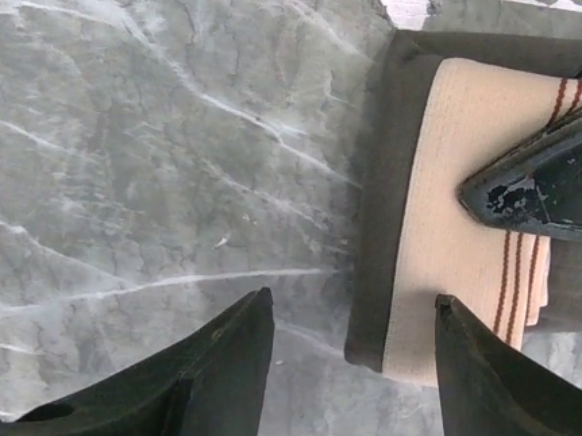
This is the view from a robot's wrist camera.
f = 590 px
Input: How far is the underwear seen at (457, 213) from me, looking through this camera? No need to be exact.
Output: 14 centimeters
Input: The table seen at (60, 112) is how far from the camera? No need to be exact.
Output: 14 centimeters
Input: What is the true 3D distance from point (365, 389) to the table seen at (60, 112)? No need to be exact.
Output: 12 centimeters
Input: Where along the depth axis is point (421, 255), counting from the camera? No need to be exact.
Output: 15 centimeters
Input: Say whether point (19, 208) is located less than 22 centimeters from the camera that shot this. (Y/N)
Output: Y
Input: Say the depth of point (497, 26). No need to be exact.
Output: 14 centimeters
